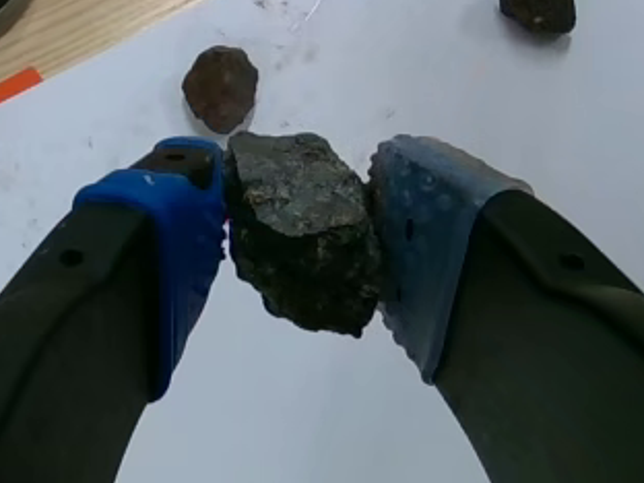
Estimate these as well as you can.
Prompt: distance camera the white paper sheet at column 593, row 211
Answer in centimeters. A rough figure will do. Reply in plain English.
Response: In camera coordinates, the white paper sheet at column 593, row 211 has a depth of 28cm.

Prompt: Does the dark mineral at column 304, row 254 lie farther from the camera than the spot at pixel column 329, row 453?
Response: No.

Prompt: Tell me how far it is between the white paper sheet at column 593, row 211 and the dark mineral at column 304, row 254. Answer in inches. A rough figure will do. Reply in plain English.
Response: The white paper sheet at column 593, row 211 and the dark mineral at column 304, row 254 sit about 7in from each other.

